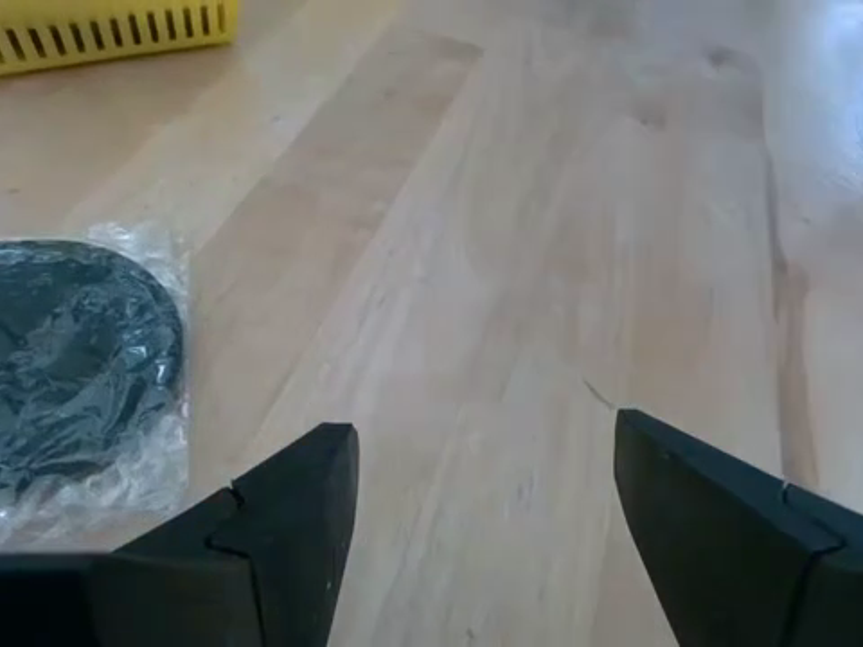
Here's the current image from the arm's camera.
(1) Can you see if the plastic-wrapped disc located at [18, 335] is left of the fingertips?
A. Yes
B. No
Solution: A
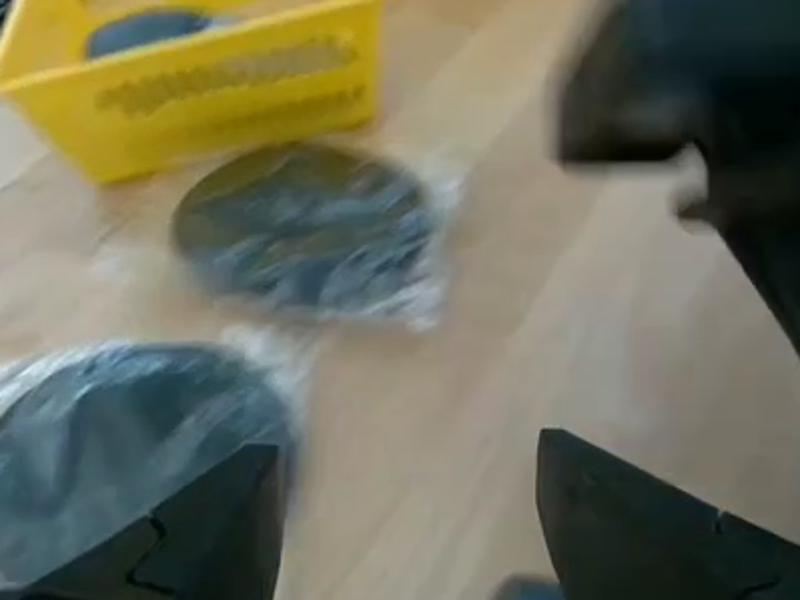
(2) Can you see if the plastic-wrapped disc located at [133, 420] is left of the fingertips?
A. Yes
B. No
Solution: A
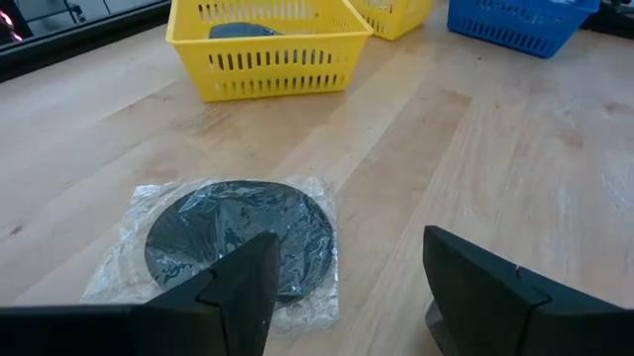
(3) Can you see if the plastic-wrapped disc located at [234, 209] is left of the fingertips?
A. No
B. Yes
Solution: B
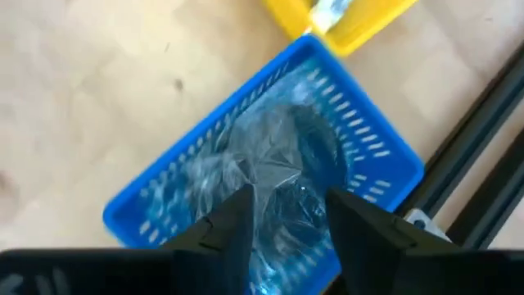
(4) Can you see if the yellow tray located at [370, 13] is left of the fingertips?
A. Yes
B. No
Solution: B
